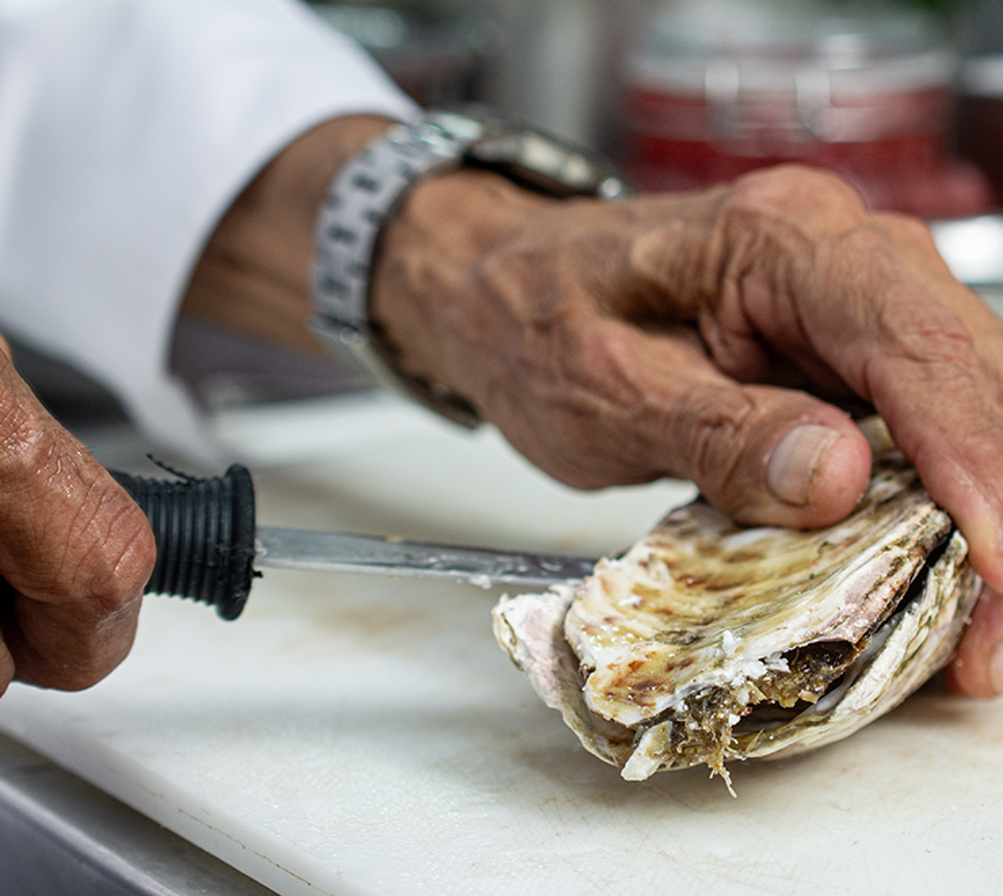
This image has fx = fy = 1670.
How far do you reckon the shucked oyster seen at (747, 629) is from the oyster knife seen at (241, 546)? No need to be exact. 96 mm
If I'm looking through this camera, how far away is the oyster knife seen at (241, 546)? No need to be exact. 318 mm
